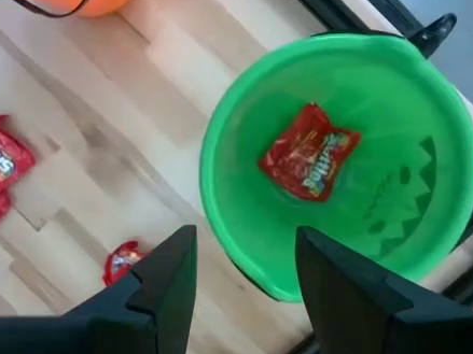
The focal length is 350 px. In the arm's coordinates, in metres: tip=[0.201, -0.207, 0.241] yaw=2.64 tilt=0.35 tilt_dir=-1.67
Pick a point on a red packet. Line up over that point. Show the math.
Red packet: at (307, 153)
Going straight down, the gripper lands at: (267, 195)
Offset right in the image ≈ 0.037 m
Offset up in the image ≈ 0.041 m
Image right, in the arm's axes = (cos(yaw), sin(yaw)) = (cos(2.64), sin(2.64)) = (-0.877, 0.481)
Image up, in the arm's axes = (-sin(yaw), cos(yaw)) = (-0.481, -0.877)
Move = offset right · image right + offset up · image up = 0.037 · (-0.877, 0.481) + 0.041 · (-0.481, -0.877) = (-0.052, -0.018) m
Target = tip + move = (0.201, -0.207) + (-0.052, -0.018) = (0.149, -0.225) m
Length of the move = √((-0.052)² + (-0.018)²) = 0.055 m
Lined up already (within 0.02 m)? 0.055 ≥ 0.02, so no
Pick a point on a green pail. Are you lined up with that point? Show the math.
Green pail: at (418, 135)
Going straight down, the gripper lands at: (267, 195)
Offset right in the image ≈ 0.106 m
Offset up in the image ≈ 0.049 m
Image right, in the arm's axes = (cos(yaw), sin(yaw)) = (cos(2.64), sin(2.64)) = (-0.877, 0.481)
Image up, in the arm's axes = (-sin(yaw), cos(yaw)) = (-0.481, -0.877)
Move = offset right · image right + offset up · image up = 0.106 · (-0.877, 0.481) + 0.049 · (-0.481, -0.877) = (-0.117, 0.008) m
Target = tip + move = (0.201, -0.207) + (-0.117, 0.008) = (0.084, -0.199) m
Length of the move = √((-0.117)² + 0.008²) = 0.117 m
Lined up (within 0.02 m)? 0.117 ≥ 0.02, so no
